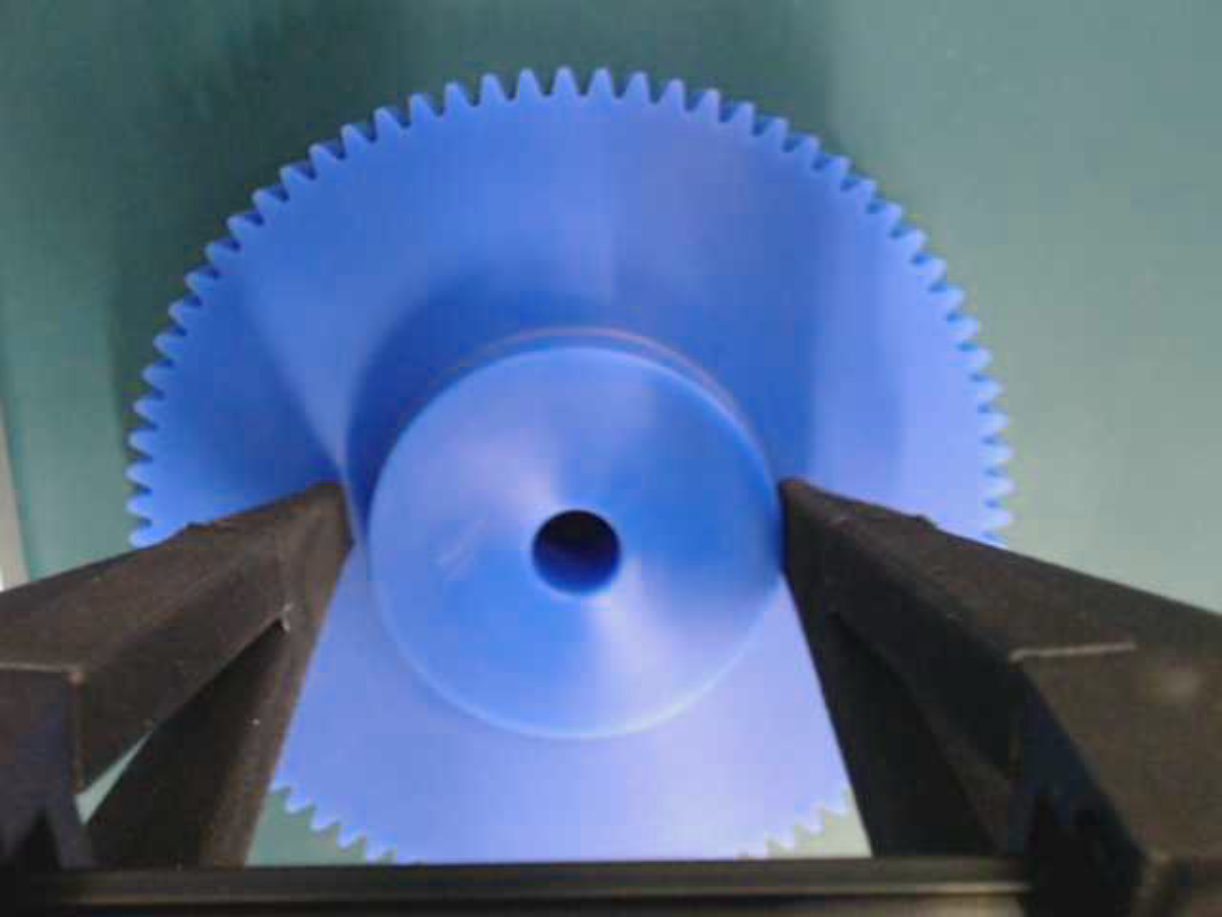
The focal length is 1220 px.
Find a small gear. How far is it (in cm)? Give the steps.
Location: (573, 556)
Endpoints: (130, 473), (1004, 455)
Span in the image = √((1004 - 130)² + (473 - 455)²) = 874 px
Actual span ≈ 12.8 cm
Depth = focal length × actual span / span in the image = 1220 × 12.8 / 874 = 17.9 cm
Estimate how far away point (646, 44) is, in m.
0.18
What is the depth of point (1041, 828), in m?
0.09
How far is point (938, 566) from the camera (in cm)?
12.0
